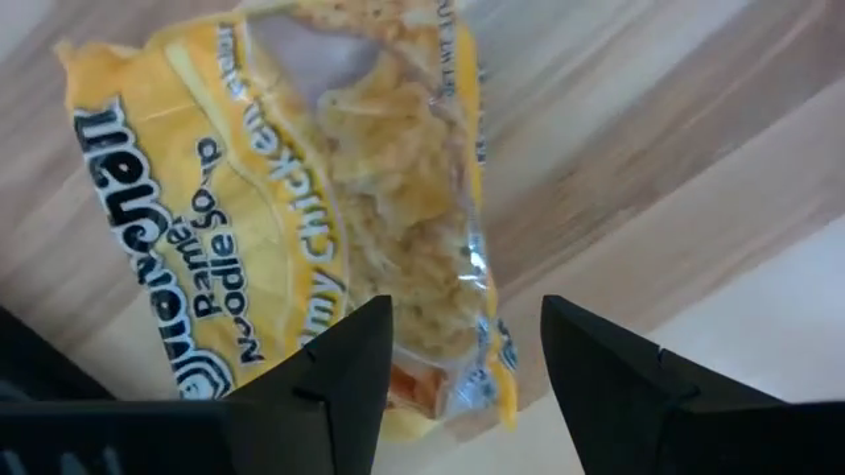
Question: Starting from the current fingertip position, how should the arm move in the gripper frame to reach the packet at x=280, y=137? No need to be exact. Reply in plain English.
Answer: In the end effector's own frame, reaching the packet takes a move of 0.05 m left, 0.04 m up and 0.01 m forward.

